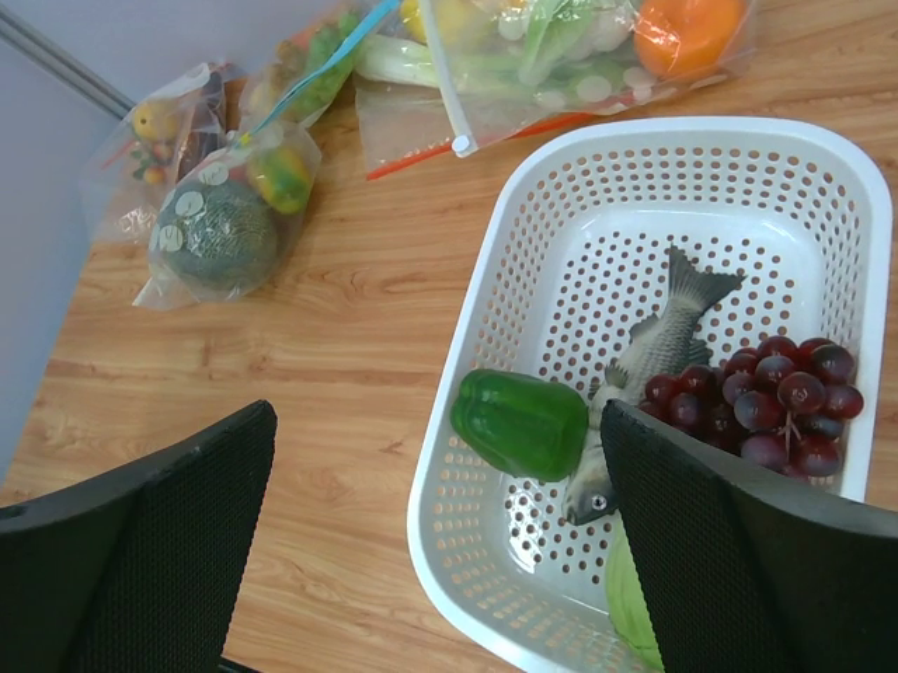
<question>Seen through the back of a slide of this image, which side holds the white perforated plastic basket at <778, 202>, right or left?</question>
<answer>left</answer>
<question>The white perforated plastic basket at <778, 202> should sit in the middle of the final image. Adding canvas is not allowed, only trimming: which side, right or left?</question>
<answer>left</answer>
